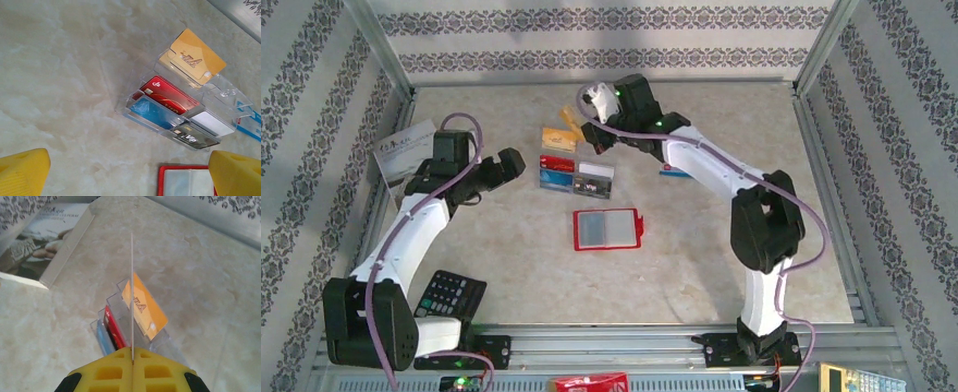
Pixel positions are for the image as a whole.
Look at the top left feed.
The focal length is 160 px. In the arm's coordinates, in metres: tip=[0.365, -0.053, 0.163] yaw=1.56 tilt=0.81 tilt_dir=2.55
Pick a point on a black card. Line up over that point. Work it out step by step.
Black card: at (193, 139)
Going straight down, the gripper lands at: (74, 142)
Offset right in the picture ≈ 0.201 m
Offset up in the picture ≈ 0.003 m
Picture right, in the arm's axes = (cos(yaw), sin(yaw)) = (cos(1.56), sin(1.56)) = (0.011, 1.000)
Picture up, in the arm's axes = (-sin(yaw), cos(yaw)) = (-1.000, 0.011)
Move = offset right * picture right + offset up * picture up = 0.201 * (0.011, 1.000) + 0.003 * (-1.000, 0.011) = (-0.001, 0.201) m
New position = tip + move = (0.365, -0.053) + (-0.001, 0.201) = (0.364, 0.148) m
Distance to move = sqrt((-0.001)^2 + 0.201^2) = 0.201 m
Lined up before the move (within 0.02 m)? 0.201 >= 0.02, so no
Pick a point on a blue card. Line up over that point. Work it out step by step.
Blue card: at (153, 112)
Going straight down, the gripper lands at: (74, 142)
Offset right in the picture ≈ 0.106 m
Offset up in the picture ≈ 0.044 m
Picture right, in the arm's axes = (cos(yaw), sin(yaw)) = (cos(1.56), sin(1.56)) = (0.011, 1.000)
Picture up, in the arm's axes = (-sin(yaw), cos(yaw)) = (-1.000, 0.011)
Move = offset right * picture right + offset up * picture up = 0.106 * (0.011, 1.000) + 0.044 * (-1.000, 0.011) = (-0.043, 0.106) m
New position = tip + move = (0.365, -0.053) + (-0.043, 0.106) = (0.322, 0.053) m
Distance to move = sqrt((-0.043)^2 + 0.106^2) = 0.114 m
Lined up before the move (within 0.02 m)? 0.114 >= 0.02, so no
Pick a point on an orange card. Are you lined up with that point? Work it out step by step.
Orange card: at (198, 55)
Going straight down, the gripper lands at: (74, 142)
Offset right in the picture ≈ 0.132 m
Offset up in the picture ≈ 0.117 m
Picture right, in the arm's axes = (cos(yaw), sin(yaw)) = (cos(1.56), sin(1.56)) = (0.011, 1.000)
Picture up, in the arm's axes = (-sin(yaw), cos(yaw)) = (-1.000, 0.011)
Move = offset right * picture right + offset up * picture up = 0.132 * (0.011, 1.000) + 0.117 * (-1.000, 0.011) = (-0.116, 0.133) m
New position = tip + move = (0.365, -0.053) + (-0.116, 0.133) = (0.249, 0.080) m
Distance to move = sqrt((-0.116)^2 + 0.133^2) = 0.176 m
Lined up (within 0.02 m)? 0.176 >= 0.02, so no
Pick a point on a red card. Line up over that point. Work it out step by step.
Red card: at (167, 96)
Going straight down, the gripper lands at: (74, 142)
Offset right in the picture ≈ 0.114 m
Offset up in the picture ≈ 0.067 m
Picture right, in the arm's axes = (cos(yaw), sin(yaw)) = (cos(1.56), sin(1.56)) = (0.011, 1.000)
Picture up, in the arm's axes = (-sin(yaw), cos(yaw)) = (-1.000, 0.011)
Move = offset right * picture right + offset up * picture up = 0.114 * (0.011, 1.000) + 0.067 * (-1.000, 0.011) = (-0.066, 0.115) m
New position = tip + move = (0.365, -0.053) + (-0.066, 0.115) = (0.299, 0.062) m
Distance to move = sqrt((-0.066)^2 + 0.115^2) = 0.133 m
Lined up before the move (within 0.02 m)? 0.133 >= 0.02, so no
